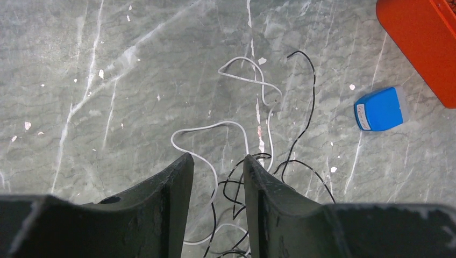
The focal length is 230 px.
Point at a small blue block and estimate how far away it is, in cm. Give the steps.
Pixel: (380, 107)
Edge pixels: (356, 117), (405, 103)
Size in pixels = sqrt((405 - 356)**2 + (117 - 103)**2) = 51 px
True size ~ 5.6 cm
Distance = focal length * true size / size in pixels = 230 * 5.6 / 51 = 25.3 cm
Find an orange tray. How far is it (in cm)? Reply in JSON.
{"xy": [417, 21], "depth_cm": 24.0}
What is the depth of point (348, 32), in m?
0.256
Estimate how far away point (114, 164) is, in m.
0.195
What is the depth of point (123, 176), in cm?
19.7
